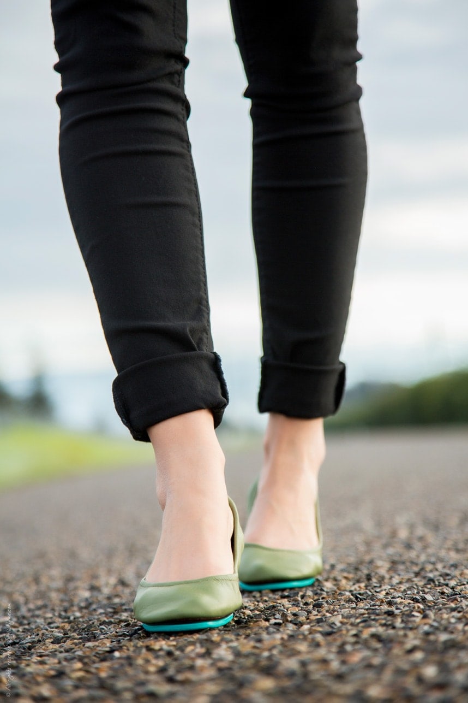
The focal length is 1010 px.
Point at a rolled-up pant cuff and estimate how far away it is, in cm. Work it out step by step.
Pixel: (169, 389)
Endpoints: (115, 405), (223, 375)
Size in pixels = √((223 - 115)² + (405 - 375)²) = 112 px
Real size ≈ 12.5 cm
Depth = focal length × real size / size in pixels = 1010 × 12.5 / 112 = 112.7 cm
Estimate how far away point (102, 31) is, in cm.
114.4
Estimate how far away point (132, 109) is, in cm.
115.7
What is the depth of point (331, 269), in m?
1.354
